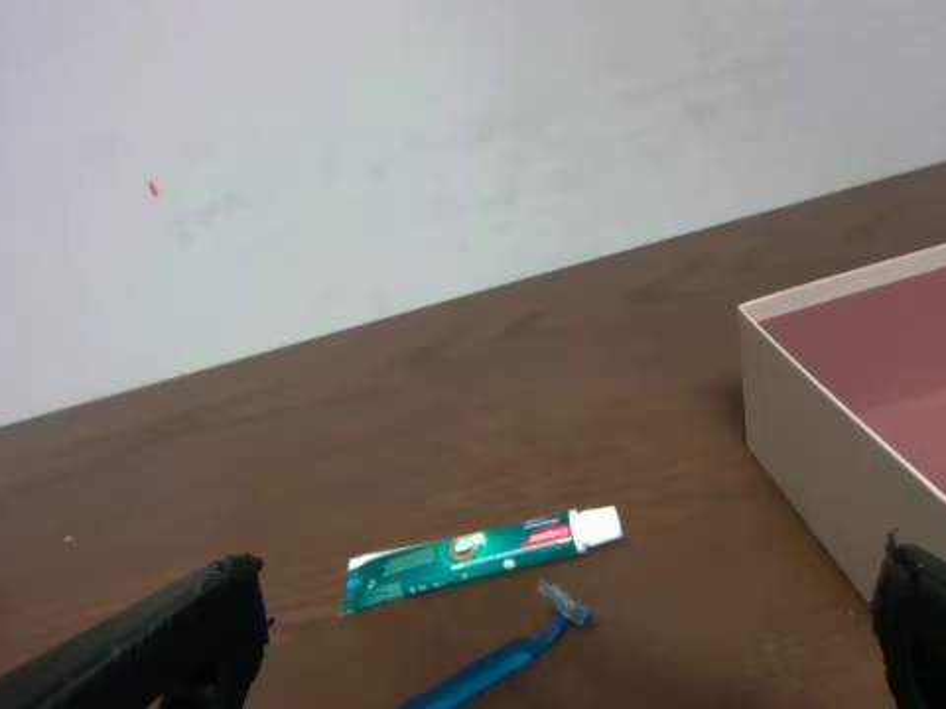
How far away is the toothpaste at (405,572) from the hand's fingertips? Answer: roughly 250 millimeters
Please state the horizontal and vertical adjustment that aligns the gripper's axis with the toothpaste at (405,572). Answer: left by 76 millimeters, then down by 167 millimeters
